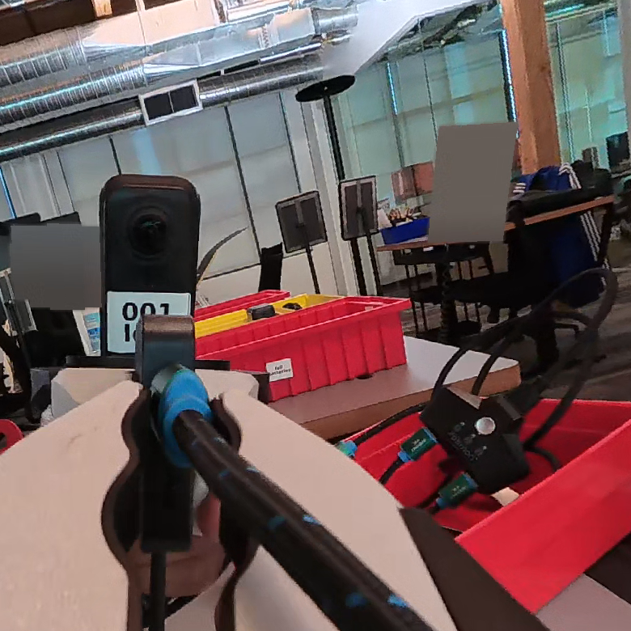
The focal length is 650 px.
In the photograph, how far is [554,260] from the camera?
12.931 ft

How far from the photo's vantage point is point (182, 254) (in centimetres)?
30.0

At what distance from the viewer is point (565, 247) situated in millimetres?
3930

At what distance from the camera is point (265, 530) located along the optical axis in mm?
82

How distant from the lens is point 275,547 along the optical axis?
0.08 metres

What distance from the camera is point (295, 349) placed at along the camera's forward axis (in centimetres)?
104.3

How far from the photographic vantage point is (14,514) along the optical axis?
8.1 cm

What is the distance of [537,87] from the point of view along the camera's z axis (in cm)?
477.6

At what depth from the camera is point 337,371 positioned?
1.07 meters
